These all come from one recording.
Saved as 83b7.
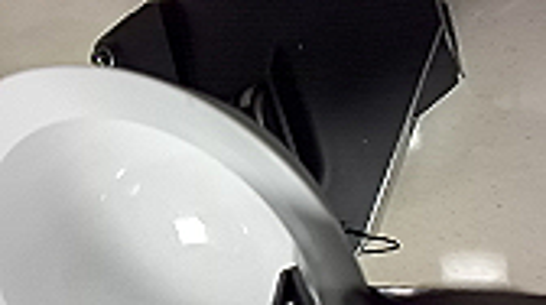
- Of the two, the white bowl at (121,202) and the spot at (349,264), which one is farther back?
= white bowl at (121,202)
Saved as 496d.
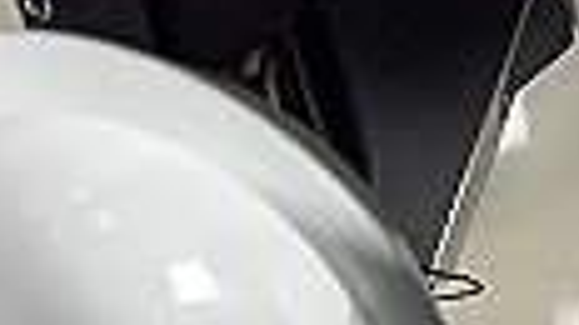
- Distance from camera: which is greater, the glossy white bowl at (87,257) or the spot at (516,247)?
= spot at (516,247)
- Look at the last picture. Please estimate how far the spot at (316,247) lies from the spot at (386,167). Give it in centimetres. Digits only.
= 31.3
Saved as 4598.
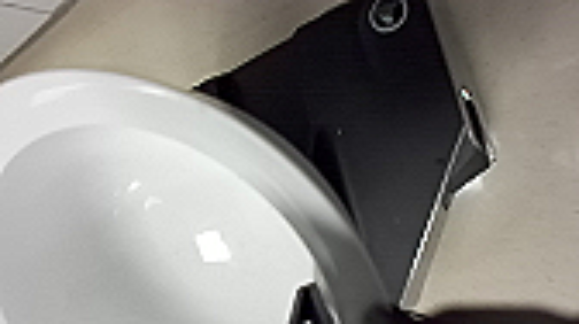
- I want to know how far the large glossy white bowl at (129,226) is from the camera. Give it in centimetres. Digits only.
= 16.8
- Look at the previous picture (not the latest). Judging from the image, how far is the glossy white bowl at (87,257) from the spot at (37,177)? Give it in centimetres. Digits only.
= 3.3
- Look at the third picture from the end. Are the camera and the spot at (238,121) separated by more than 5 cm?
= Yes.
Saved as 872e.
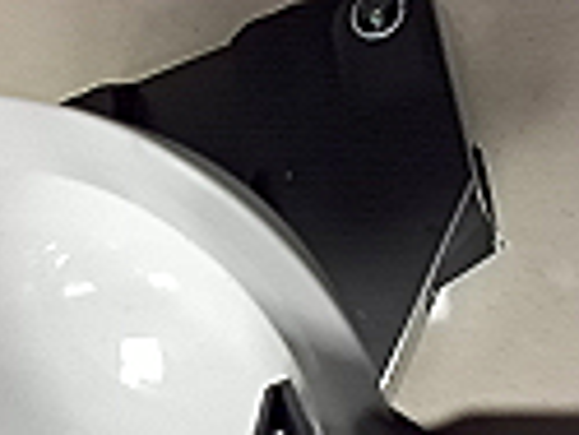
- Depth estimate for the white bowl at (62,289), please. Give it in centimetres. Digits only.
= 16.7
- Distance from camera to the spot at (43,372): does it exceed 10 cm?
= Yes.
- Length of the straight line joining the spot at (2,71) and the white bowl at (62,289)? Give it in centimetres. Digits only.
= 115.1
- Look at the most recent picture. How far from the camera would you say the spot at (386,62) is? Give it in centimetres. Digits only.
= 43.0
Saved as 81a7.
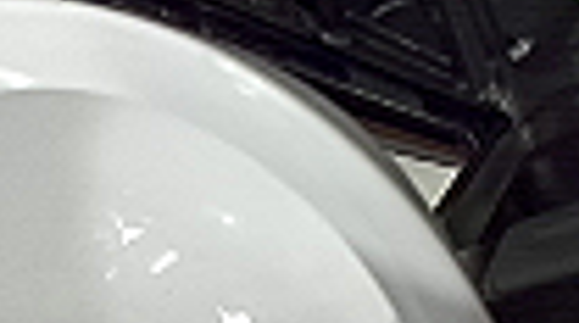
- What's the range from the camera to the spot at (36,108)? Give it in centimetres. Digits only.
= 12.8
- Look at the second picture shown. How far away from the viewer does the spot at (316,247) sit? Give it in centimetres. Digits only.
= 12.5
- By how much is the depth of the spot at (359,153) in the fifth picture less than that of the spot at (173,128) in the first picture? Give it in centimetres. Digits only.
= 4.0
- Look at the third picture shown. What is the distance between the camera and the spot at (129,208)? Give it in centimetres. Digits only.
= 16.7
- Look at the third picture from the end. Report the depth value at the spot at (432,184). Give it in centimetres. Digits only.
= 43.4
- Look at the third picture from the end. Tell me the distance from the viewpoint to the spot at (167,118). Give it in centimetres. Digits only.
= 14.2
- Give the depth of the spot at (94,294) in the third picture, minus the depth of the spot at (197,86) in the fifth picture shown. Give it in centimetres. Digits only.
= 7.3
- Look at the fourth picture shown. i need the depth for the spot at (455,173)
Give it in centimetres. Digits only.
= 39.6
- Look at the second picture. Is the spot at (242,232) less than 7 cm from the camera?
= No.
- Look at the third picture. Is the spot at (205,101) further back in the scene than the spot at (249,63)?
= No.
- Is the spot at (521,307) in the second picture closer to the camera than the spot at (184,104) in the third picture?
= No.
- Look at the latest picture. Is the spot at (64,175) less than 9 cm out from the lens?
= No.
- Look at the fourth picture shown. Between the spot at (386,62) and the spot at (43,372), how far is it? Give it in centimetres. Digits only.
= 39.7
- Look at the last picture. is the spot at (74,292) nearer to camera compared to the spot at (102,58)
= No.
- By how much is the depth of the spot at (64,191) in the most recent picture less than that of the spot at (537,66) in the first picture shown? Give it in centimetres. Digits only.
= 40.7
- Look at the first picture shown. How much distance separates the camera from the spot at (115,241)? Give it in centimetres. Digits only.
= 16.1
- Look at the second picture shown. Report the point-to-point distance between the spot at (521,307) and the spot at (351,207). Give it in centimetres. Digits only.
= 74.5
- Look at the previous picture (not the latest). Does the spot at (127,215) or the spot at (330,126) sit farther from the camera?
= spot at (330,126)
